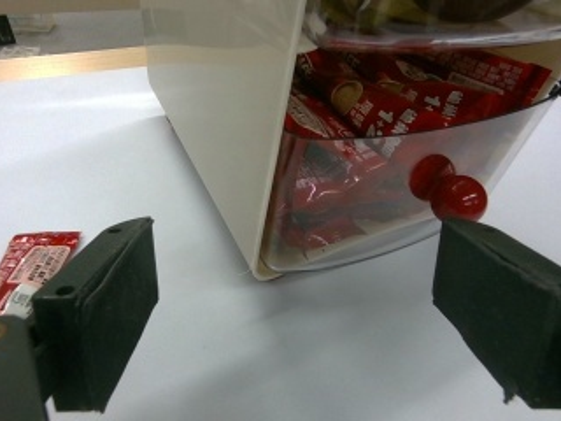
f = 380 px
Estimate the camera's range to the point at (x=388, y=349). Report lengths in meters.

0.149

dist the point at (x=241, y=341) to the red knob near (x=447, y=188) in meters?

0.091

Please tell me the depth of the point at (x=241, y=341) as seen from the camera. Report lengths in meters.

0.143

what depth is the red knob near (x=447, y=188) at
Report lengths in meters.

0.128

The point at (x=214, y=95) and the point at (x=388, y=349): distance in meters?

0.116

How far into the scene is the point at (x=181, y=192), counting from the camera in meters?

0.197

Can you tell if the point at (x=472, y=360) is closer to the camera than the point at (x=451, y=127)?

no

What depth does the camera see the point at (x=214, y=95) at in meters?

0.133

